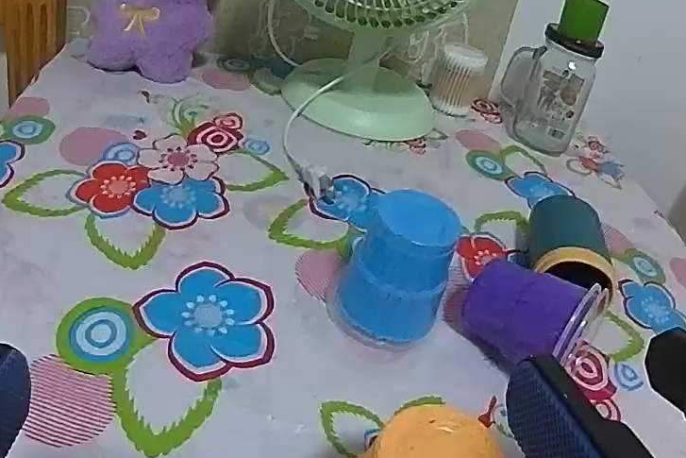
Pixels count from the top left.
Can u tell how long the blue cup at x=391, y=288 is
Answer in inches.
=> 3.7 in
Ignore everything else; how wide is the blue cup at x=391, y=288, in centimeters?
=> 6.0 cm
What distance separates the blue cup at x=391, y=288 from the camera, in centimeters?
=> 32.7 cm
